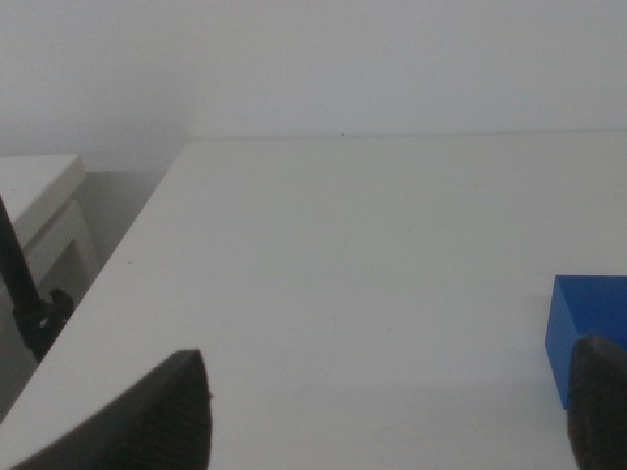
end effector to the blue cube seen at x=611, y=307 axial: 166 mm
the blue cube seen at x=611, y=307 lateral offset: 116 mm to the right
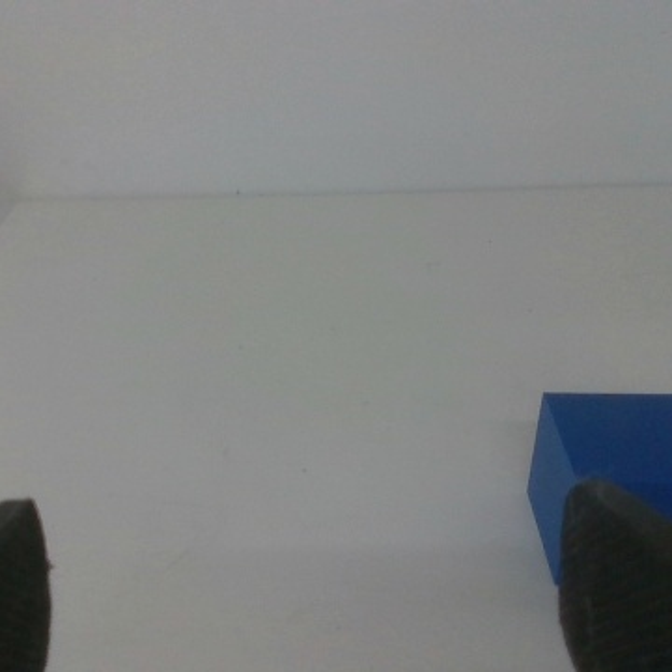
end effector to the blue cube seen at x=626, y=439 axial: 165 mm
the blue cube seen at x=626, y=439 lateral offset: 117 mm to the right
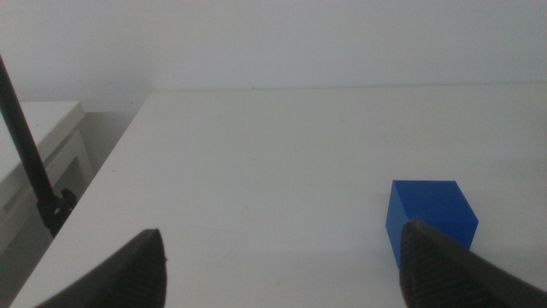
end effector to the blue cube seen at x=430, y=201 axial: 165 mm
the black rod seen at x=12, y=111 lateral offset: 274 mm to the left
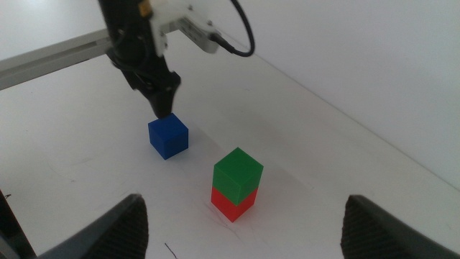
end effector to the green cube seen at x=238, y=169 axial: 289 mm
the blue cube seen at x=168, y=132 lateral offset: 111 mm to the left
